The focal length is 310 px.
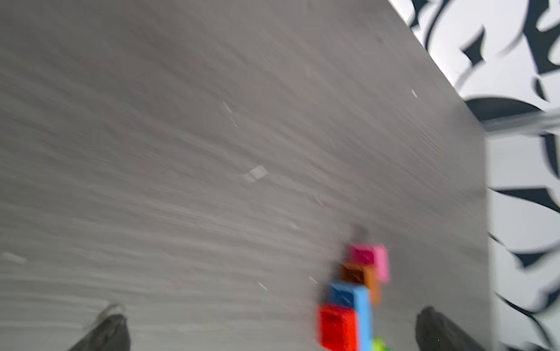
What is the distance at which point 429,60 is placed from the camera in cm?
58.0

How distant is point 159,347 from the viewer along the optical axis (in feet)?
0.639

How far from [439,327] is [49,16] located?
22.9cm

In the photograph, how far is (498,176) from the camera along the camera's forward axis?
786mm

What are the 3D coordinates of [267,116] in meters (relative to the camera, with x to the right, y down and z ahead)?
(-0.011, -0.051, 0.276)

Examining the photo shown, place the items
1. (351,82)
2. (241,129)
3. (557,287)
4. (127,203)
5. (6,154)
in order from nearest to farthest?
(6,154), (127,203), (241,129), (351,82), (557,287)

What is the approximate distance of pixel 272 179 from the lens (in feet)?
0.896

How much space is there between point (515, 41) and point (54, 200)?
2.434 ft

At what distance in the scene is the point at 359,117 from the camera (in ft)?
1.263

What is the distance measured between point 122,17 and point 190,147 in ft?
0.301

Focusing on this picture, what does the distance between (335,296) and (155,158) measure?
0.213 m

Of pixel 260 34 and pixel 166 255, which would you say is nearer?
pixel 166 255

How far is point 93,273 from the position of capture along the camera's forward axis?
0.564 feet

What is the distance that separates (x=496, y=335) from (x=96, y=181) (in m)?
0.805

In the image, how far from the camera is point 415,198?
468mm

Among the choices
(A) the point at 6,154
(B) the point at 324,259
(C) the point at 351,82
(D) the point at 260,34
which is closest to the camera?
(A) the point at 6,154

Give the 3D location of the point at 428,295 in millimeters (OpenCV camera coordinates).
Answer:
(215, 162, 461)

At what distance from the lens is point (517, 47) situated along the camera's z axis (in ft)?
1.927

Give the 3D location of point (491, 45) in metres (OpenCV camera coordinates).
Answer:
(0.408, -0.235, 0.592)

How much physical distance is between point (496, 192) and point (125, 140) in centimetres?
87.0

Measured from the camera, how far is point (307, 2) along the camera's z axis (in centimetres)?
33.6

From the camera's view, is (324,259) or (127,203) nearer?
(127,203)
